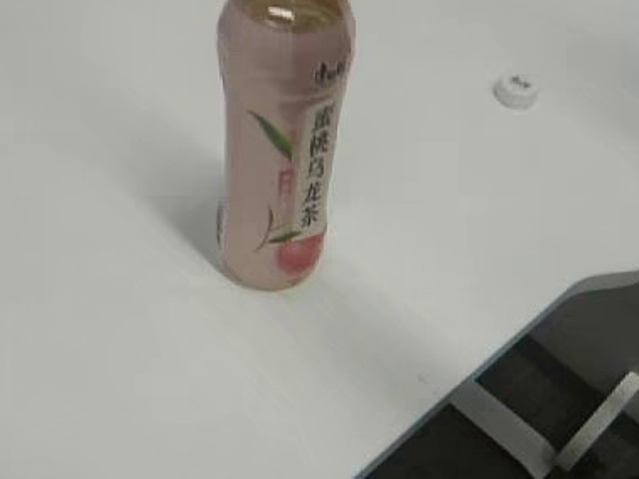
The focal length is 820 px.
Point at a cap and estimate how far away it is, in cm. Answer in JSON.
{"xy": [516, 93], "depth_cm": 48.4}
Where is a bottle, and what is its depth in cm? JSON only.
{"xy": [284, 149], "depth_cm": 32.2}
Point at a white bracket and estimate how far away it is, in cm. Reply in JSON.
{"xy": [601, 419], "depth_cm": 107.0}
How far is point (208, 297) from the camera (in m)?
0.38
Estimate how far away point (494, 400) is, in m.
1.10
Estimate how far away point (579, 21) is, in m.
0.55
